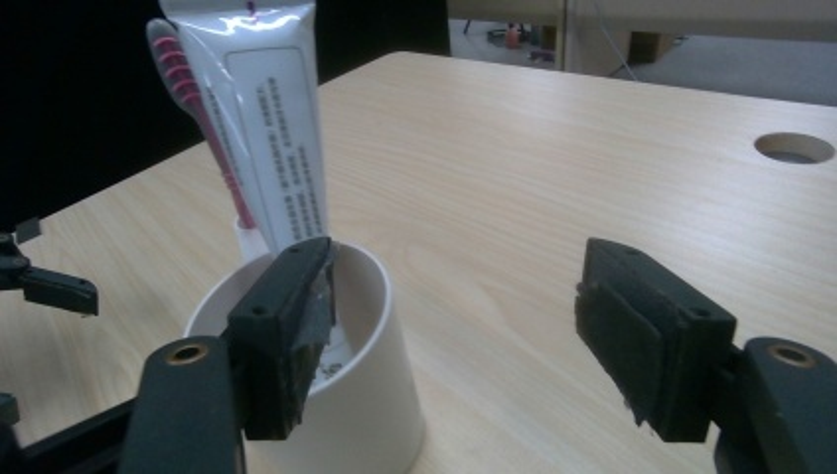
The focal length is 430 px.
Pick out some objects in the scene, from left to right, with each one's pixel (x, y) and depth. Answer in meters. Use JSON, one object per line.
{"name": "white toothpaste tube", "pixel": [253, 64], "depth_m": 0.133}
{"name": "white cup", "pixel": [362, 413], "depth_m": 0.150}

